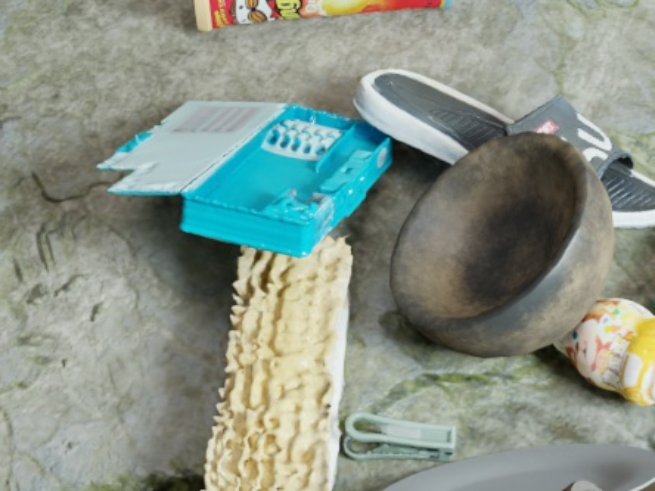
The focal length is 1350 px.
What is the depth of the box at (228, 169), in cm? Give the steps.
Edges: (114, 152), (361, 203)
Physical size ~ 18.2 cm
Size in the image = sqrt((361 - 114)**2 + (203 - 152)**2) = 252 px
Distance = focal length * physical size / size in the image = 1350 * 18.2 / 252 = 97.5 cm
